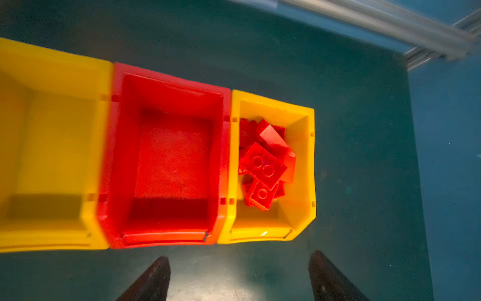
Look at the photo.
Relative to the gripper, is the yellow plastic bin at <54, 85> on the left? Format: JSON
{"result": true}
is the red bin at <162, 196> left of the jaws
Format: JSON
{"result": true}
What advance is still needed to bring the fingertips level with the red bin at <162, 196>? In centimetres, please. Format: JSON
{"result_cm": 12.8}
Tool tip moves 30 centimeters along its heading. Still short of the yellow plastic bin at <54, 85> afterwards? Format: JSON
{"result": false}
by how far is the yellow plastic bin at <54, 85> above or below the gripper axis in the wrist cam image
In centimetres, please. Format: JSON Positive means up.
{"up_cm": 7.7}
